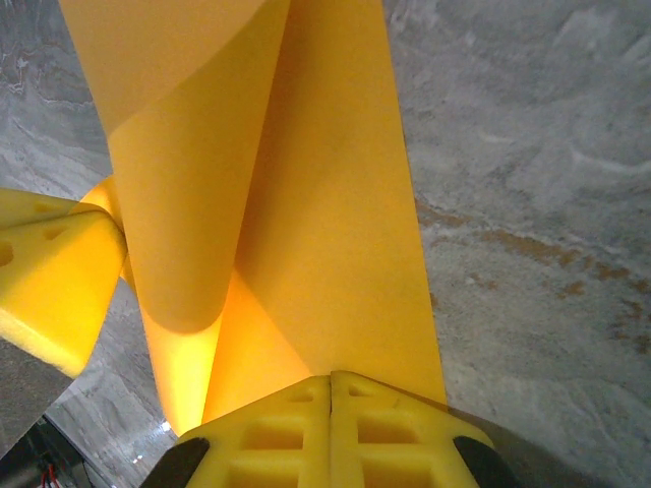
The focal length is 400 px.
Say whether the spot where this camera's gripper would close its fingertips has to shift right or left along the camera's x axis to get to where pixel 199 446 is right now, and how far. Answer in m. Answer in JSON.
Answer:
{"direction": "left", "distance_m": 0.021}

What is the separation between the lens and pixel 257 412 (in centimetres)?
7.2

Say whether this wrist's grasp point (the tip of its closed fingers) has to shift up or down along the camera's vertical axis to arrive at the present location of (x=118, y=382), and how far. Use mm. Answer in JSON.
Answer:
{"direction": "down", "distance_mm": 36}

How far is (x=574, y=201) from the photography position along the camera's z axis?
0.172ft

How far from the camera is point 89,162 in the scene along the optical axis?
143 mm

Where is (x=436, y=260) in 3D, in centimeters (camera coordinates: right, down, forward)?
(1.9, 0.3, 6.8)

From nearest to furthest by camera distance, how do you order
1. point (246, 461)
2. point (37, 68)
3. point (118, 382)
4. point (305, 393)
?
point (246, 461), point (305, 393), point (37, 68), point (118, 382)

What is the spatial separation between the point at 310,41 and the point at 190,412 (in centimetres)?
11.4

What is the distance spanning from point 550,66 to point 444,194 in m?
0.022

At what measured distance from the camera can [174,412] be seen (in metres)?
0.128

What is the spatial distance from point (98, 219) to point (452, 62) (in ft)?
0.311

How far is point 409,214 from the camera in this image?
6.8cm

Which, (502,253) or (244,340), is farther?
(244,340)

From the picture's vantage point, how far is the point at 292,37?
0.069 m

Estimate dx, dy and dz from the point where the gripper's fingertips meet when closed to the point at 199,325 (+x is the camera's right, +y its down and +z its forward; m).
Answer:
(-0.033, -0.015, 0.007)

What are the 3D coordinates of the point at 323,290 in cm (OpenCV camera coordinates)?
(-0.1, 1.0, 8.4)

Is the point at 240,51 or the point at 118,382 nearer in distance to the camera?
the point at 240,51

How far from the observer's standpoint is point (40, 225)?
9.8cm

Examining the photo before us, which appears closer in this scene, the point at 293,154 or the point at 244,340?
the point at 293,154

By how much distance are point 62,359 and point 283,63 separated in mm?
87

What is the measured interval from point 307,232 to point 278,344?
0.113ft

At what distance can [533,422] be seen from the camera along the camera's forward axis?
0.066m

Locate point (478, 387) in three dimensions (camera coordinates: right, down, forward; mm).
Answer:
(27, 26, 70)

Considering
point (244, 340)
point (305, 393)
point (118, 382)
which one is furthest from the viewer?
point (118, 382)

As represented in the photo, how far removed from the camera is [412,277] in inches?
2.79

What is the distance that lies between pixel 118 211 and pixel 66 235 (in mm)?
14

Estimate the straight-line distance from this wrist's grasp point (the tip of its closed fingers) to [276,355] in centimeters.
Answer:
1.8
